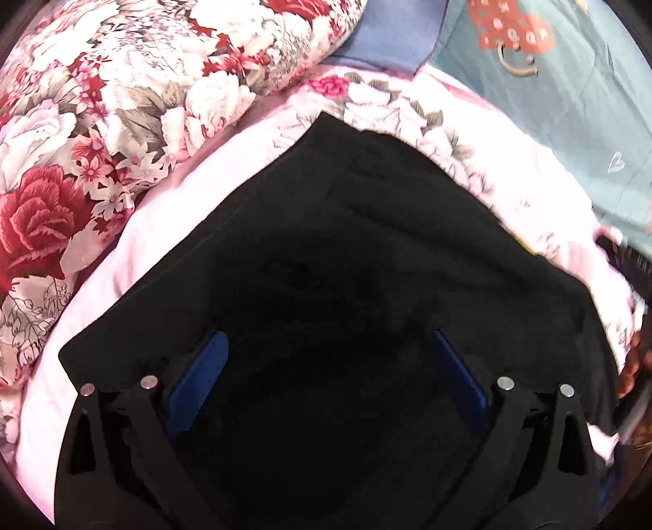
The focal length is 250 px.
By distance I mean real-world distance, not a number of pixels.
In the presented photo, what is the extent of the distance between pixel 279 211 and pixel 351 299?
0.211 ft

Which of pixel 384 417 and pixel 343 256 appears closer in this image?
pixel 384 417

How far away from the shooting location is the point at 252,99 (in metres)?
0.17

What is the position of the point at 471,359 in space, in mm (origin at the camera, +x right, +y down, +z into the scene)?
(56, 37, 81)

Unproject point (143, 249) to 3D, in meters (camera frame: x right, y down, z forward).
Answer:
(-0.112, -0.009, 0.124)

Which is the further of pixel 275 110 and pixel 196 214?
pixel 275 110

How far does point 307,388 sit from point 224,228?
0.10 metres

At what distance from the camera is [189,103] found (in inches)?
4.65

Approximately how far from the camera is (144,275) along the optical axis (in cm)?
11.9

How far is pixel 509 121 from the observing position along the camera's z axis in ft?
0.99

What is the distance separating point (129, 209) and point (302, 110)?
0.18m

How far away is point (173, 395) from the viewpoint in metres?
0.06

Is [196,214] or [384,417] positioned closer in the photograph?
[384,417]

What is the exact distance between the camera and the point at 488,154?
24.6 centimetres

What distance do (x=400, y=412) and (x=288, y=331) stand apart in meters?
0.07

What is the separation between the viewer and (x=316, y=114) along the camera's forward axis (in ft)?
0.69

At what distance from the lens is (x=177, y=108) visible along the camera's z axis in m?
0.11
